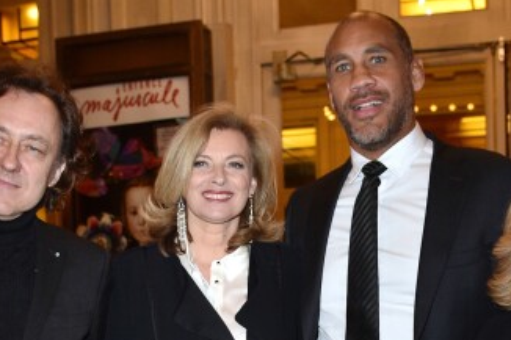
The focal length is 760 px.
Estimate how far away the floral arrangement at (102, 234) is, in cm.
450.8
